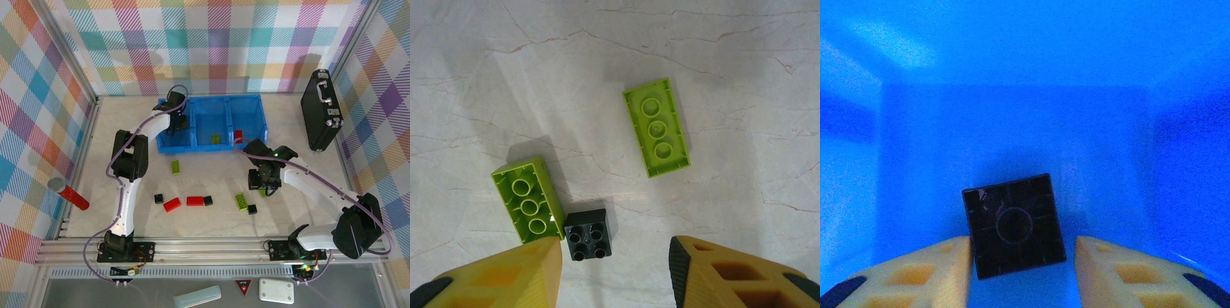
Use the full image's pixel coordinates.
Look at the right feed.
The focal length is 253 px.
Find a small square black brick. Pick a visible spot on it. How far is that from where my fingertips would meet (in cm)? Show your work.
Where the fingertips would meet: at (1023, 250), depth ~ 9.3 cm
Small square black brick: at (1014, 225), depth ~ 9.1 cm
Ahead = object depth - fingertip depth = 9.1 - 9.3 = -0.2 cm
Right of the fingertips ~ -0.3 cm
Down from the fingertips ~ -1.0 cm
Total distance = sqrt(ahead**2 + right**2 + down**2) = sqrt((-0.2)**2 + (-0.3)**2 + (-1.0)**2) = 1.1 cm
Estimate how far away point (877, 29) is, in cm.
7.9
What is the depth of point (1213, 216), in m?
0.08
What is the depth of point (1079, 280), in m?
0.09
